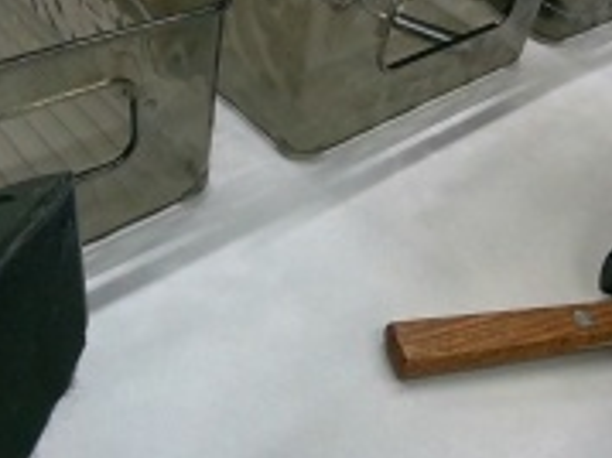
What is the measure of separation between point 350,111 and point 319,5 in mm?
56

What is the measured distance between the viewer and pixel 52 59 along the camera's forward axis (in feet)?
0.598

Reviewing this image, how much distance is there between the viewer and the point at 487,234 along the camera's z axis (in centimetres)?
27.1

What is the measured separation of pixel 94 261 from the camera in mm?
237

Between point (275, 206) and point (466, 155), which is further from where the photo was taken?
point (466, 155)

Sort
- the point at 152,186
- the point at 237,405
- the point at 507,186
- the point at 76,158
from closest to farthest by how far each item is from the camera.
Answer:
the point at 237,405
the point at 152,186
the point at 76,158
the point at 507,186

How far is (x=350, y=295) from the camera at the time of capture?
0.242m

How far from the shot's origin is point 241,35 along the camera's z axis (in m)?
0.273

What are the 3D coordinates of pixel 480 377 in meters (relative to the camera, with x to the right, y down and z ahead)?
(0.052, 0.044, 0.226)

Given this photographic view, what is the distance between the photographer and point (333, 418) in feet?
0.691

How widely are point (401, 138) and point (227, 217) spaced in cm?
8.7

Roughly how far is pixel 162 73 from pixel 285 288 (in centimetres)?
7.8

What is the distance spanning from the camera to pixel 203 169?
25.4 cm

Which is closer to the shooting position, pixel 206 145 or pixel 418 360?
pixel 418 360

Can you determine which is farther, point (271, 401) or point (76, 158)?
point (76, 158)

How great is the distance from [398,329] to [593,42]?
0.787 ft

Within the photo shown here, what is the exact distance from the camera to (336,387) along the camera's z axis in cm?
21.7

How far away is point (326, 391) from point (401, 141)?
0.404ft

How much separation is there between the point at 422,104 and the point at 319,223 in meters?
0.087

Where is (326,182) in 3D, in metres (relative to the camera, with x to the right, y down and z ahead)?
(0.008, -0.018, 0.278)

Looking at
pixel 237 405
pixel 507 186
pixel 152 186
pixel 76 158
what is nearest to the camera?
pixel 237 405

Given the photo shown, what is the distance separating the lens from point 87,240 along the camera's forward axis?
0.778ft

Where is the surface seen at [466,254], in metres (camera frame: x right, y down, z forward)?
(0.056, 0.009, 0.263)
